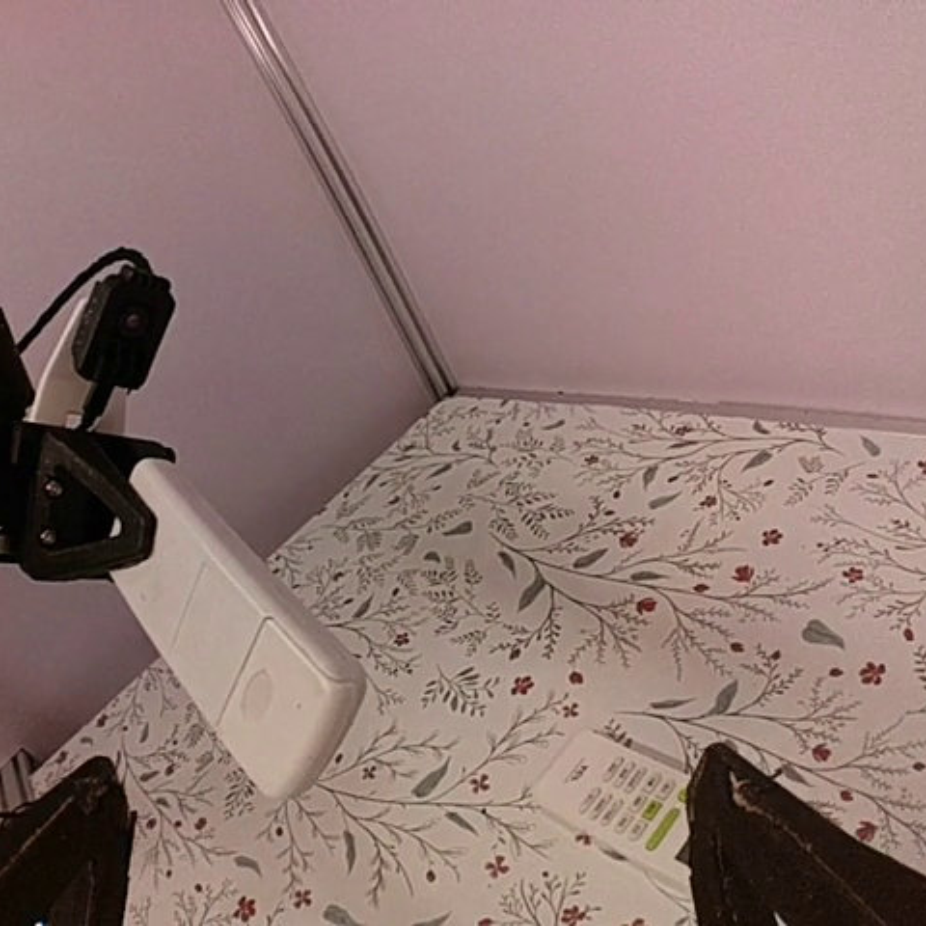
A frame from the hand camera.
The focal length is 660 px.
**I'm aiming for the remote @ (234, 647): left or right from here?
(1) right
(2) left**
2

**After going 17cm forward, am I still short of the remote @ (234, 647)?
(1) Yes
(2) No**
2

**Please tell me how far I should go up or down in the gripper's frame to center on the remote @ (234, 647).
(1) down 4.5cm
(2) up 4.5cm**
1

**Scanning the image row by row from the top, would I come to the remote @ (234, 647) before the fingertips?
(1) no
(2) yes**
2

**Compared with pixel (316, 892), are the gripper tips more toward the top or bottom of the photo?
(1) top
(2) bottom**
1

